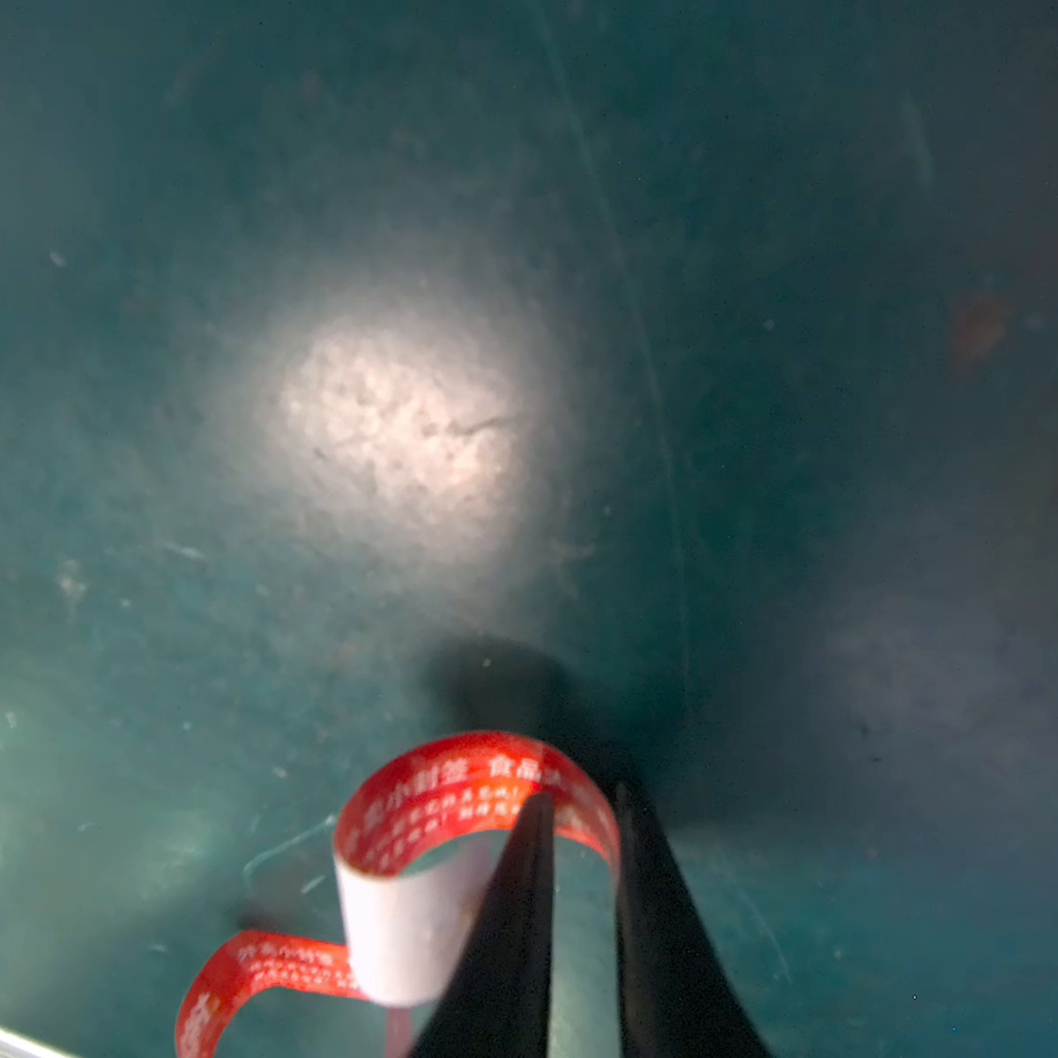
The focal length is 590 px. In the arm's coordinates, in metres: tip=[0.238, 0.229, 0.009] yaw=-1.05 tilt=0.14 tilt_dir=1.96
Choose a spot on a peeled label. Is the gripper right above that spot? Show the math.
Peeled label: pixel (447, 796)
Spot straight below the gripper: (576, 827)
Gap right in the image ≈ -0.017 m
Gap up in the image ≈ 0.014 m
Image right, in the arm's axes = (cos(yaw), sin(yaw)) = (cos(-1.05), sin(-1.05)) = (0.498, -0.867)
Image up, in the arm's axes = (-sin(yaw), cos(yaw)) = (0.867, 0.498)
Move = gap right · image right + gap up · image up = -0.017 · (0.498, -0.867) + 0.014 · (0.867, 0.498) = (0.004, 0.022) m
Goal = tip + move = (0.238, 0.229) + (0.004, 0.022) = (0.242, 0.251) m
Distance to move = √(0.004² + 0.022²) = 0.022 m
Lined up (within 0.02 m)? 0.022 ≥ 0.02, so no
